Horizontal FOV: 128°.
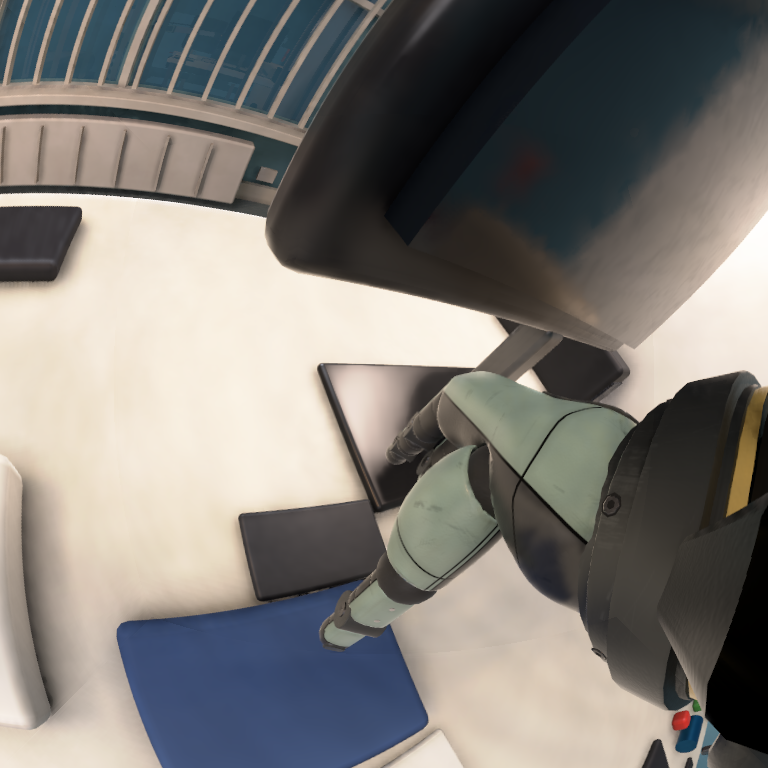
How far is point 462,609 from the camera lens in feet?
1.059

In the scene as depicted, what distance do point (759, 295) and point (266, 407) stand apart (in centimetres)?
105.5

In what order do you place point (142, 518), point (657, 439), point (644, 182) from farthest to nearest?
point (142, 518) > point (644, 182) > point (657, 439)

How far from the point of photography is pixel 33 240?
245 mm

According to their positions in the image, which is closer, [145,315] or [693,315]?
[145,315]

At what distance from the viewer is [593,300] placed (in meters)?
0.255

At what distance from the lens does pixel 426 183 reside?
0.123 metres

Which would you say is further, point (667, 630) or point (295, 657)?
point (295, 657)

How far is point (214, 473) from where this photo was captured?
0.282 metres

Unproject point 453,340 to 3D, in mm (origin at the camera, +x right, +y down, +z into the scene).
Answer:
(143, -90, 696)

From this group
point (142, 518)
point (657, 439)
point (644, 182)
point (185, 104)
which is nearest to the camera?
point (657, 439)

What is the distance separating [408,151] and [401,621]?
1.204ft

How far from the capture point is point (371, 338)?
1.782 feet

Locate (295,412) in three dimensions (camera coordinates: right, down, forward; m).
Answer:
(-0.099, 0.032, 0.377)

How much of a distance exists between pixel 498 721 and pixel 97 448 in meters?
0.498

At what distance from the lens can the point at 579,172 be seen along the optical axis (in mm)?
124

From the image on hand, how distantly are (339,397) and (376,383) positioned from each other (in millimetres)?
69

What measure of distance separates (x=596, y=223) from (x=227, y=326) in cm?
39.9

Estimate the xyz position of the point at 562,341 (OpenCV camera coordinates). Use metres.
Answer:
(0.445, -0.106, 0.776)

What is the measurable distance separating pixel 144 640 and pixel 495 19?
0.370 metres

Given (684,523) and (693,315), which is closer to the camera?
(684,523)

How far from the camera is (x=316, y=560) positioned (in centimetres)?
27.5

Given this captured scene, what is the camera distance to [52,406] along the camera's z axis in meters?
0.214
